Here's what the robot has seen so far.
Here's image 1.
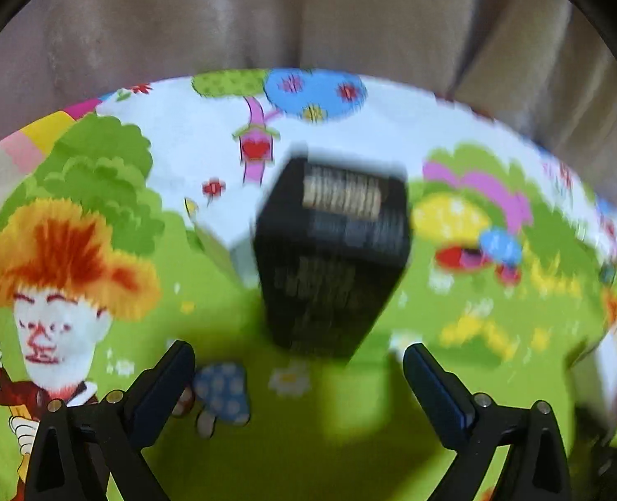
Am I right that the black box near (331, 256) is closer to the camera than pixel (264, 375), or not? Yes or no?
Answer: Yes.
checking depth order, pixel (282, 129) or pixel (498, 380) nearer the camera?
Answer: Pixel (498, 380).
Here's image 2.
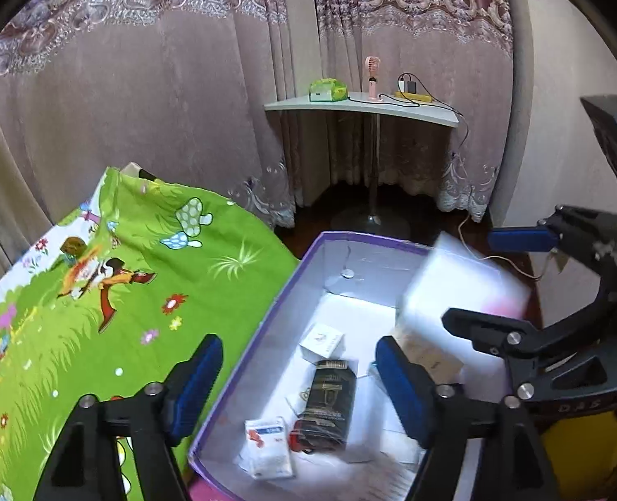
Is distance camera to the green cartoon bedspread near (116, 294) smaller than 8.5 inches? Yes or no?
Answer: No.
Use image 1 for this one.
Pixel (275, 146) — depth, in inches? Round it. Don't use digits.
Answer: Eight inches.
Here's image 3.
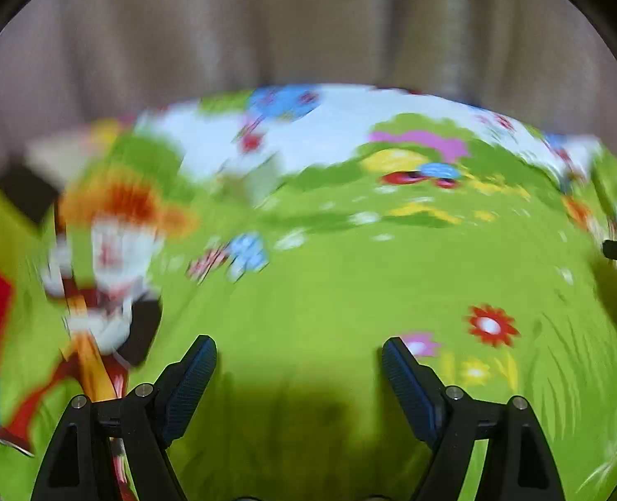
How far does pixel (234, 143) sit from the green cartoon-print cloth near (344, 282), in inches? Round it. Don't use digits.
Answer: Nine inches.
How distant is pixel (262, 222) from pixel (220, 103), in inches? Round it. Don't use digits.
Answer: Ten inches.
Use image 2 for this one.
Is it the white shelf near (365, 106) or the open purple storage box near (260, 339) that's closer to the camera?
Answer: The open purple storage box.
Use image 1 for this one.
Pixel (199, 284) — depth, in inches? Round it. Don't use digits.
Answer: Five inches.
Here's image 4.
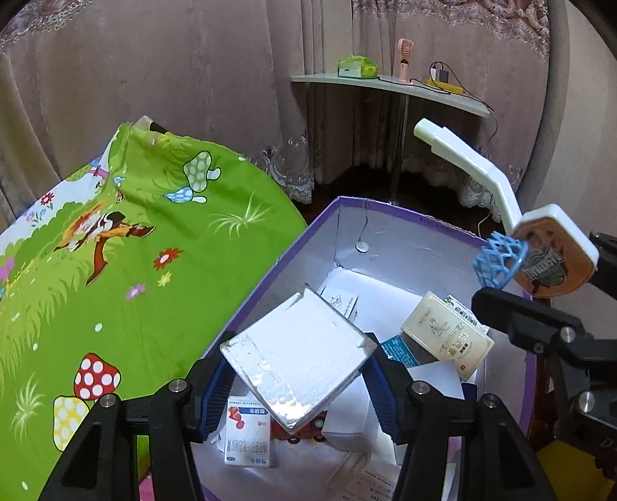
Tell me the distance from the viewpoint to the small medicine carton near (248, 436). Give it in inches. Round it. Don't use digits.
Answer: Seven inches.
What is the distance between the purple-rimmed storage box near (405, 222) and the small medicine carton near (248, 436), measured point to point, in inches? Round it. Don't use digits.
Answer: Eleven inches.
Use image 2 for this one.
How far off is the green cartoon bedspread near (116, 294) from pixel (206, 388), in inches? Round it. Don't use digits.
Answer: Twelve inches.
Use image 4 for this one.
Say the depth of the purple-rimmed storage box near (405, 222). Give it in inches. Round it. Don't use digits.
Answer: Eleven inches.
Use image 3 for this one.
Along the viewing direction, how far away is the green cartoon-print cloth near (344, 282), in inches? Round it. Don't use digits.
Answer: Six inches.
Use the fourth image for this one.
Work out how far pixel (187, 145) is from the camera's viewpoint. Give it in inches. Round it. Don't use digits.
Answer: Twelve inches.
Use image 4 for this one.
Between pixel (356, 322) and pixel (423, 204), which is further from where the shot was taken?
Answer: Pixel (423, 204).
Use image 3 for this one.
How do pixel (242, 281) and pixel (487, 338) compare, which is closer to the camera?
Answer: Pixel (487, 338).
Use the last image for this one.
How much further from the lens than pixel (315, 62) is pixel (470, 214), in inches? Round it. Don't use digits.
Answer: Sixteen inches.
